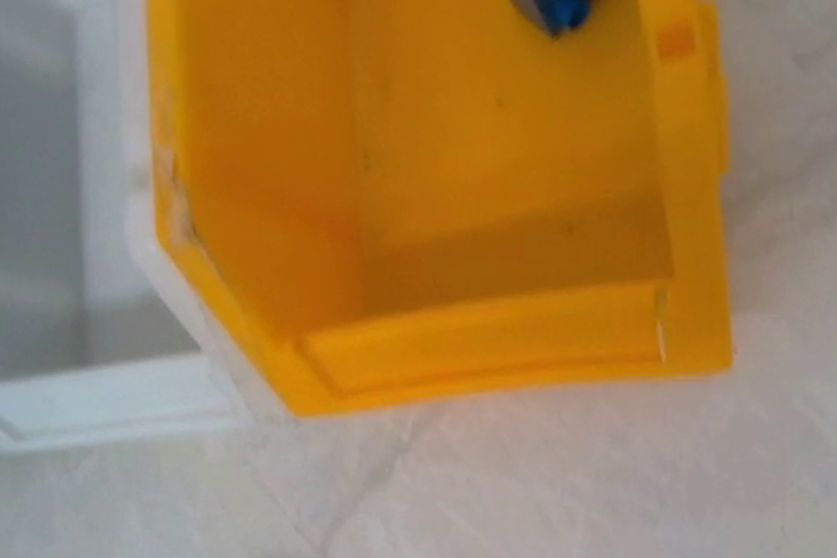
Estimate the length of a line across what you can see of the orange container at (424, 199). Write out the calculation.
Physical size: about 12.3 cm
Edges: (155, 177), (723, 167)
Size in pixels = sqrt((723 - 155)^2 + (177 - 167)^2) = 568 px
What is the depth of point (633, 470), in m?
0.204
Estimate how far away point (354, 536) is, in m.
0.231
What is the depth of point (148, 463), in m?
0.259
